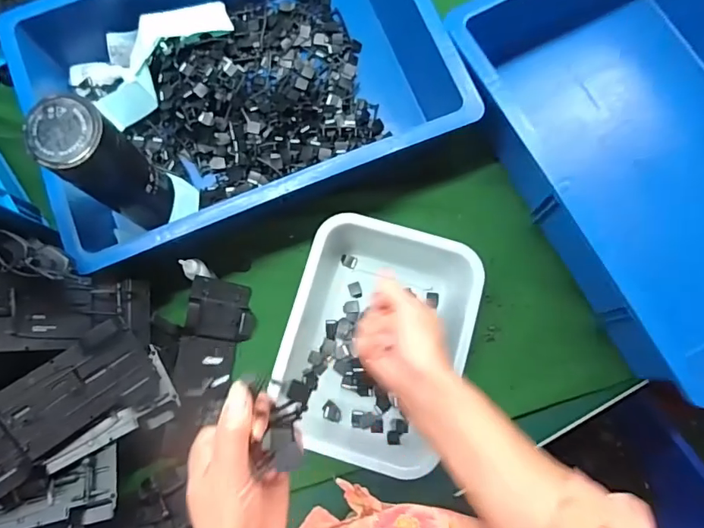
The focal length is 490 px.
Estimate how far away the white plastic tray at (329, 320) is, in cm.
54.3
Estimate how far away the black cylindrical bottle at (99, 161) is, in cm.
47.6
